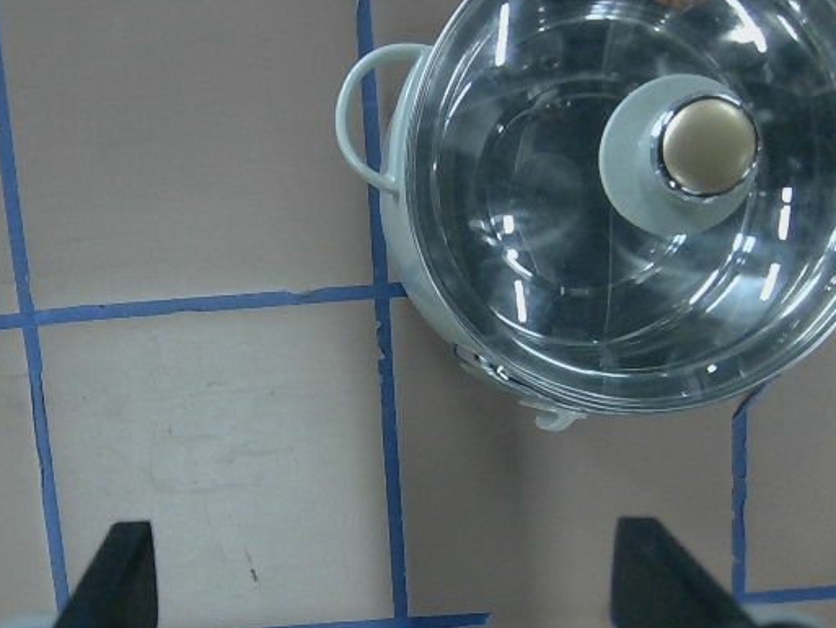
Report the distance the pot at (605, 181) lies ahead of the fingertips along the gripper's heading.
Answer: approximately 19.9 cm
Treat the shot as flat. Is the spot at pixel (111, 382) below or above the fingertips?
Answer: above
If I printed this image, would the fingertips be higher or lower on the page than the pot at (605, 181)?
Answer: lower
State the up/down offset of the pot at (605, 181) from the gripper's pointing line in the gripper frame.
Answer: up by 7.6 cm
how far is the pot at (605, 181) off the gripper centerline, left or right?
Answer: right by 10.6 cm
